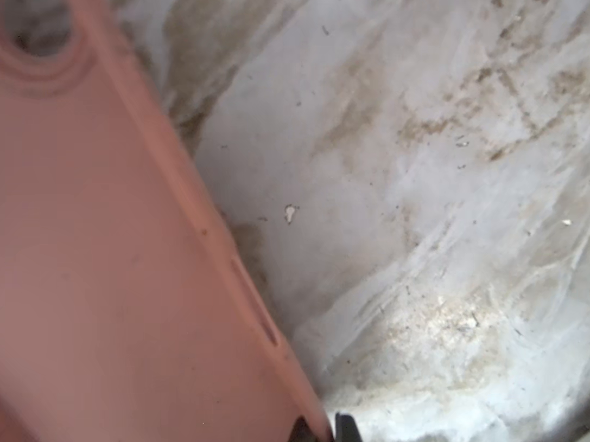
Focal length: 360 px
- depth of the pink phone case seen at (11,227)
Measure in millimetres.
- Approximately 93 millimetres.
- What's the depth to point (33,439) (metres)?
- Approximately 0.105 metres.
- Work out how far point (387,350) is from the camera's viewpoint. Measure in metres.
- Approximately 0.104 metres.
